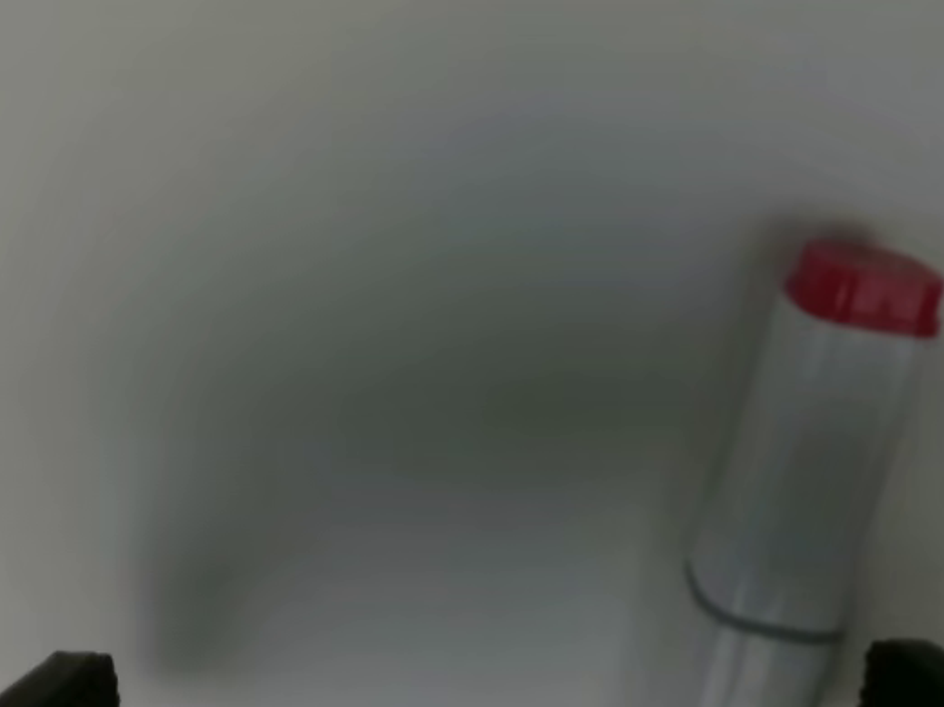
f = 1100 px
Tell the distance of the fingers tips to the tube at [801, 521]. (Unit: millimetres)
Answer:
41mm
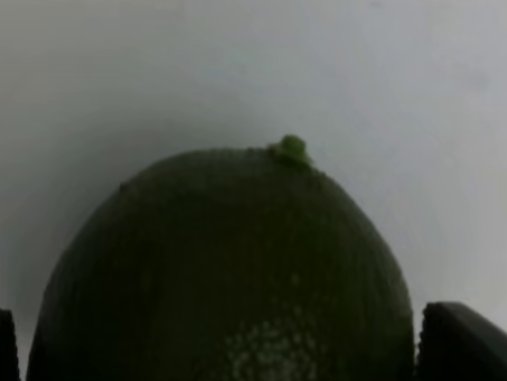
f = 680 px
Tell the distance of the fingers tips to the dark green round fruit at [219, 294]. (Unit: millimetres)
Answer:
34mm
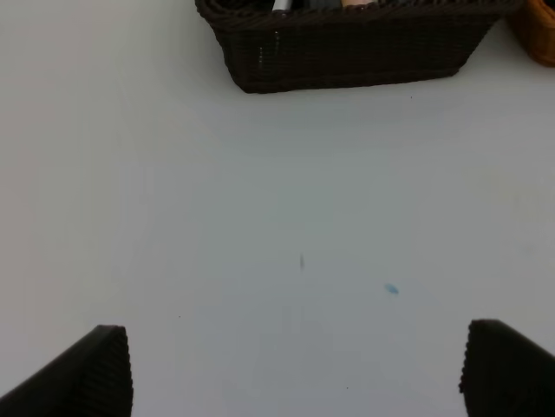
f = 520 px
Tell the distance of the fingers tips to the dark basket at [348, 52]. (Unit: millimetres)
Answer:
416mm
